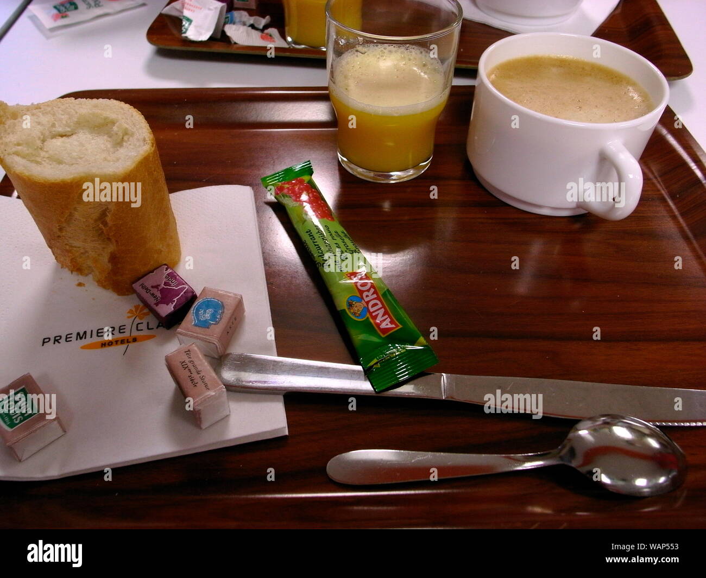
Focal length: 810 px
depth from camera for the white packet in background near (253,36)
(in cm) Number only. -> 49.3
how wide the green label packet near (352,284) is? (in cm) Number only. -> 2.1
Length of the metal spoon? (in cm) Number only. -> 13.2
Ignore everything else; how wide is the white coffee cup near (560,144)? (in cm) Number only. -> 8.3
